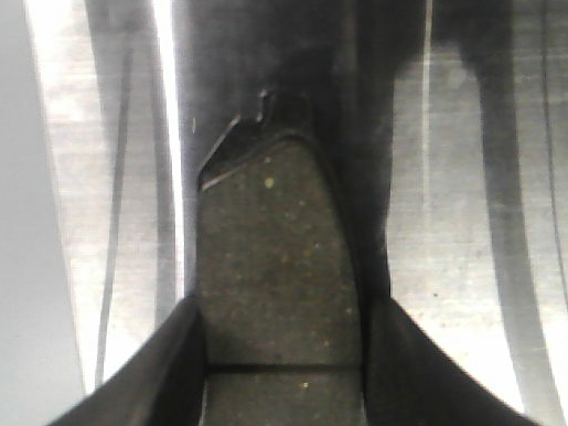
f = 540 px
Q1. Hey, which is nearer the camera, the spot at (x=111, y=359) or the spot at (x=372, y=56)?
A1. the spot at (x=372, y=56)

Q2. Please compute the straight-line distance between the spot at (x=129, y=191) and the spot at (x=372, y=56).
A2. 5.9 centimetres

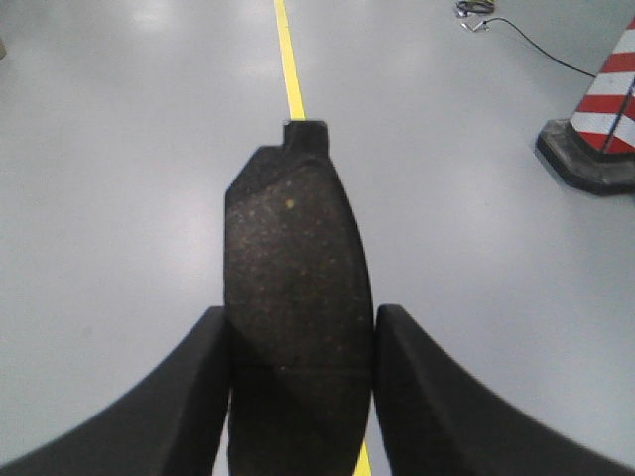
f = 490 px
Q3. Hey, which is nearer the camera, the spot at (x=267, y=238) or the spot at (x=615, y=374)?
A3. the spot at (x=267, y=238)

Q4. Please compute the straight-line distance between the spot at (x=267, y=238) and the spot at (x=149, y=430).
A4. 5.2 centimetres

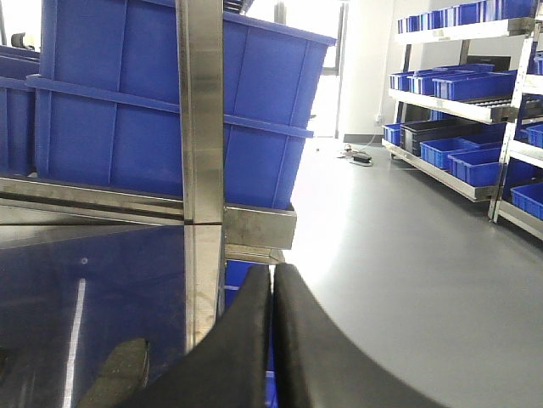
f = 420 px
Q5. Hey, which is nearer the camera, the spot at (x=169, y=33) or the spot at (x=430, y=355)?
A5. the spot at (x=169, y=33)

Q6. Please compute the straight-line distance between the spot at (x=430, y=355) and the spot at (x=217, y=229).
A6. 177.7 centimetres

